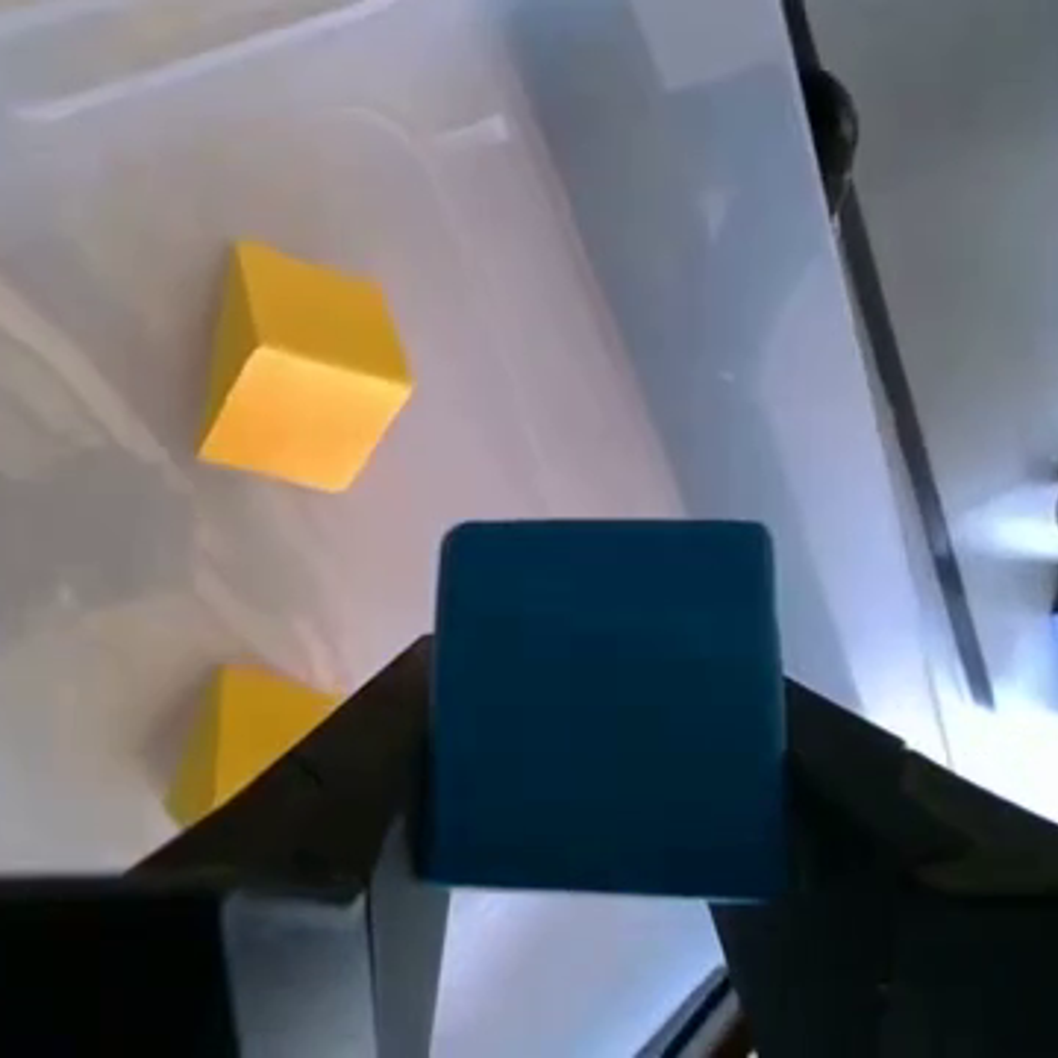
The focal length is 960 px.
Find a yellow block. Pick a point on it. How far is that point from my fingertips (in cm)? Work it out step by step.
Where the fingertips would meet: at (563, 691), depth ≈ 10.9 cm
Yellow block: at (310, 380), depth ≈ 16.7 cm
Ahead = object depth − fingertip depth = 16.7 − 10.9 = 5.8 cm
Right of the fingertips ≈ -3.9 cm
Down from the fingertips ≈ -4.5 cm
Total distance = √(ahead² + right² + down²) = √(5.8² + (-3.9)² + (-4.5)²) = 8.3 cm
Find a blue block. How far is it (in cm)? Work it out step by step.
Pixel: (603, 789)
Opposite edges: (602, 521), (602, 889)
Span in pixels = 889 − 521 = 368 px
Physical span ≈ 3.0 cm
Distance = focal length × physical span / span in pixels = 960 × 3.0 / 368 = 7.8 cm
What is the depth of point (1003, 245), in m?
1.912
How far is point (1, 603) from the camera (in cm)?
16.4
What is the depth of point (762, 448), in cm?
27.1
